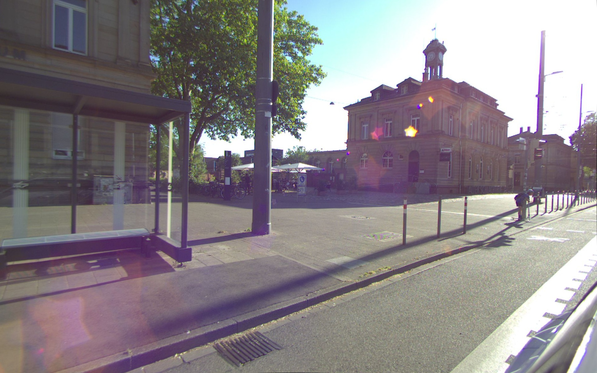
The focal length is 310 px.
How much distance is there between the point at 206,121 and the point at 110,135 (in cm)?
1556

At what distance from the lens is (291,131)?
2133 cm

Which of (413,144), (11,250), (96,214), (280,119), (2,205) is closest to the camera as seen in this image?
(11,250)

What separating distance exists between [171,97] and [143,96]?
1.22 ft

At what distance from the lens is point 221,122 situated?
29.4 meters

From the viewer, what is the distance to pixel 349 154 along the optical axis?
131ft

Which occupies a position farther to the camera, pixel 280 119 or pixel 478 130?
pixel 478 130

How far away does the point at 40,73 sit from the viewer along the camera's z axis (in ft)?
11.6

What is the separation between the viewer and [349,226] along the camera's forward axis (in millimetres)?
9108

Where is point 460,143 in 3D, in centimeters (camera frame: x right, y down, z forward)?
(1814, -412, 3366)

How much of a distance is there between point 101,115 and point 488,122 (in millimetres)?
42543

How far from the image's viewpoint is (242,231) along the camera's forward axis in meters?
7.63

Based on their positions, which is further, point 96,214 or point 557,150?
point 557,150

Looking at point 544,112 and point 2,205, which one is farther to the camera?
point 544,112

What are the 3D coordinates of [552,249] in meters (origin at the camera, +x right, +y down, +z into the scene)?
(5.97, 1.48, 7.14)

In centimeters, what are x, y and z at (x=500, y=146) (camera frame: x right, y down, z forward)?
(2676, -457, 4011)

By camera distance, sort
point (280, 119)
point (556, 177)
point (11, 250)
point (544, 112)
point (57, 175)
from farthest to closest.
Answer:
point (556, 177) > point (544, 112) > point (280, 119) > point (57, 175) > point (11, 250)

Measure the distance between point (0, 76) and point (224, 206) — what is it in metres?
9.92

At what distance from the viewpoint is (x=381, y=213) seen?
44.4 feet

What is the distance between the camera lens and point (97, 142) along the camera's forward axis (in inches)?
473

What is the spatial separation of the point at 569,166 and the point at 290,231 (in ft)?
274

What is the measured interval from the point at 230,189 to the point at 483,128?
32822 millimetres

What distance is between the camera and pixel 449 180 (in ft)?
106
